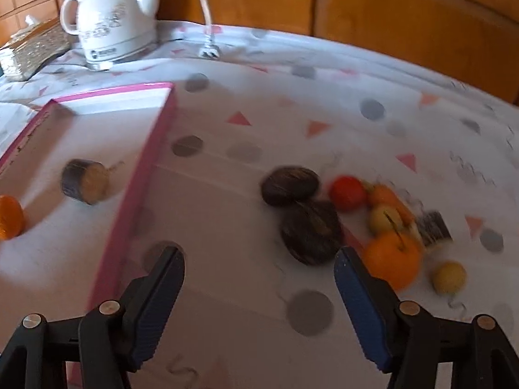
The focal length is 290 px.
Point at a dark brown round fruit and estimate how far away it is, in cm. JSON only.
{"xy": [286, 186], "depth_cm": 20.3}
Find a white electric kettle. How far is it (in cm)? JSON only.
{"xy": [116, 13], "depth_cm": 37.4}
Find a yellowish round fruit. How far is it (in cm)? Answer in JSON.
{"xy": [450, 276], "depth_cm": 15.5}
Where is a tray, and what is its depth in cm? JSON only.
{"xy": [62, 266], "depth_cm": 16.7}
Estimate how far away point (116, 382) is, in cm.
4.5
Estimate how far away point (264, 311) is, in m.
0.160
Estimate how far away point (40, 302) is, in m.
0.144
